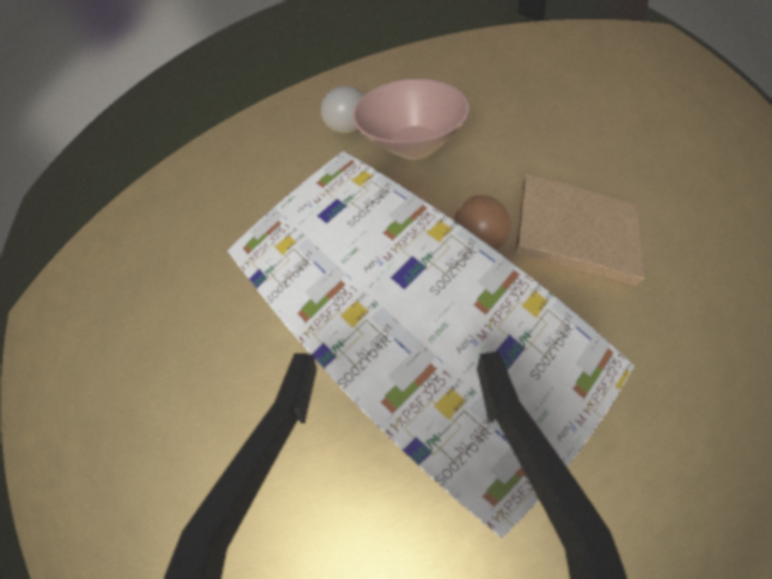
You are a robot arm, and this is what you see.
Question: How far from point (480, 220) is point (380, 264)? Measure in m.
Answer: 0.077

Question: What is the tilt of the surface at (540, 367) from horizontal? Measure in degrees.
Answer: 0

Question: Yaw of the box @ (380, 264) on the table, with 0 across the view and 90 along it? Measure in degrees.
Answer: 45

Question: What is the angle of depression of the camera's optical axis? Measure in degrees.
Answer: 65

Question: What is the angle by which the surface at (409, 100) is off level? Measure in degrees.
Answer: 58

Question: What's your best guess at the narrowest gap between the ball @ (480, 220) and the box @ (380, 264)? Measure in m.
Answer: 0.012

